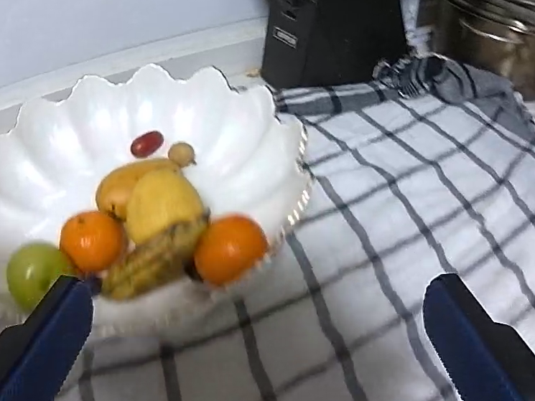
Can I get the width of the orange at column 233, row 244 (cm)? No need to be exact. About 5 centimetres.
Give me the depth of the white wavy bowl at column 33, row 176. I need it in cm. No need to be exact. About 37 centimetres.
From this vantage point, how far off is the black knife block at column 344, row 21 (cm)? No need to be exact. About 44 centimetres.
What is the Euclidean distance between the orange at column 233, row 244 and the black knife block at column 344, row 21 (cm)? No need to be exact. About 29 centimetres.
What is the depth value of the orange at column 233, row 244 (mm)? About 247 millimetres.
